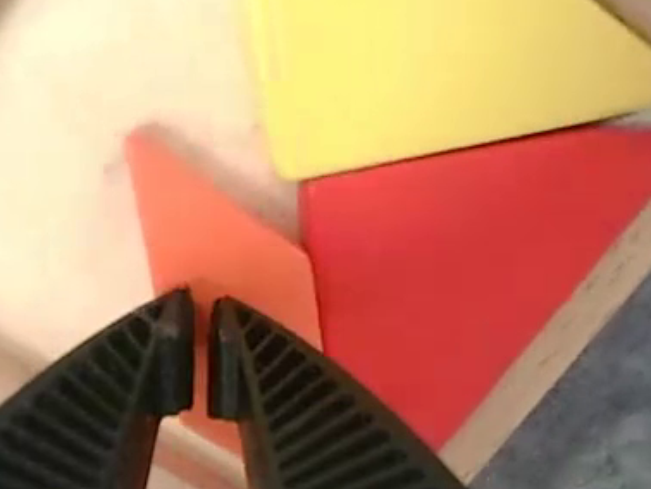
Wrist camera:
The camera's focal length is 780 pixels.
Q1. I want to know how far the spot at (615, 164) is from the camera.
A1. 0.135 meters

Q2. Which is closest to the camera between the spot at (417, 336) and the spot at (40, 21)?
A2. the spot at (40, 21)

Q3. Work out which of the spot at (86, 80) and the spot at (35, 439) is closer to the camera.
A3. the spot at (35, 439)

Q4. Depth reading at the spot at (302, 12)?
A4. 0.117 meters

